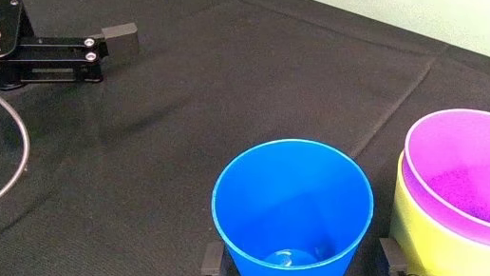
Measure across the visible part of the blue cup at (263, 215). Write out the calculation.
Actual size ≈ 5.9 cm
Endpoints: (213, 190), (350, 259)
Size in the image = √((350 − 213)² + (259 − 190)²) = 153 px
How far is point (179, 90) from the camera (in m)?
0.34
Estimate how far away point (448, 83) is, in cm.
33.6
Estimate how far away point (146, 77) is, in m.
0.35
